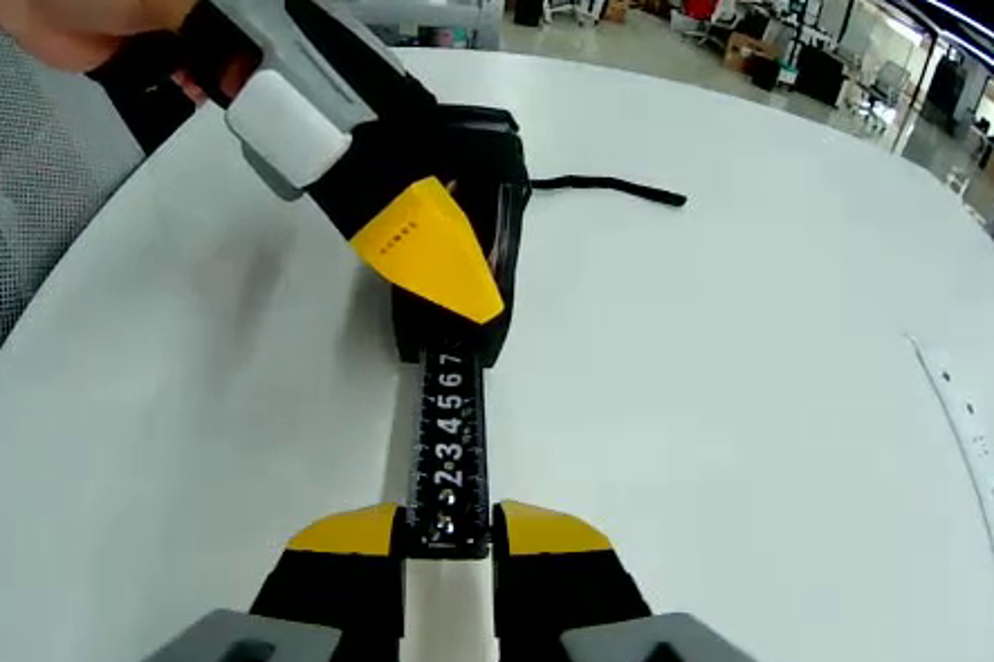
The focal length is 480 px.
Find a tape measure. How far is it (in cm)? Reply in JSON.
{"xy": [449, 499], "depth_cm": 11.8}
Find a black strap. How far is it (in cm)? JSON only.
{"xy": [667, 198], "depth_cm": 29.0}
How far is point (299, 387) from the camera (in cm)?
17.7
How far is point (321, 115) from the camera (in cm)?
12.0
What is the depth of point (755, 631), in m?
0.108
